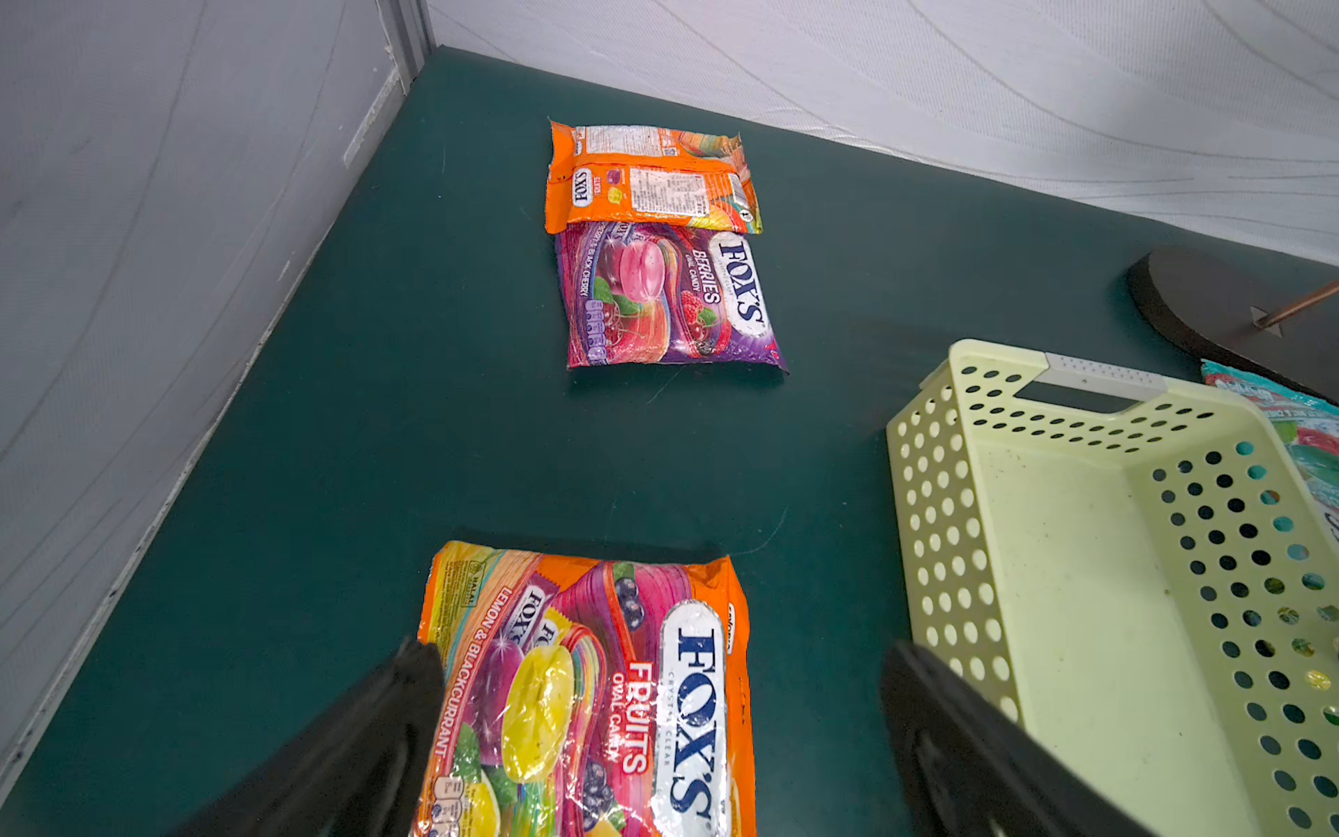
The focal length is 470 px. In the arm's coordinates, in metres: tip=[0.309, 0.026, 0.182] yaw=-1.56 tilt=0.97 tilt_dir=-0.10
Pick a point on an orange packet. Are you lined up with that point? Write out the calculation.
Orange packet: at (593, 696)
Where the gripper would land, going straight down: (613, 673)
Error right in the picture ≈ -0.008 m
Error up in the picture ≈ -0.009 m
Picture right, in the arm's axes = (cos(yaw), sin(yaw)) = (cos(-1.56), sin(-1.56)) = (0.011, -1.000)
Picture up, in the arm's axes = (-sin(yaw), cos(yaw)) = (1.000, 0.011)
Move = error right × picture right + error up × picture up = -0.008 × (0.011, -1.000) + (-0.009) × (1.000, 0.011) = (-0.009, 0.008) m
New position = tip + move = (0.309, 0.026) + (-0.009, 0.008) = (0.300, 0.034) m
Length of the move = √((-0.009)² + 0.008²) = 0.012 m
Lined up (within 0.02 m)? 0.012 < 0.02, so yes
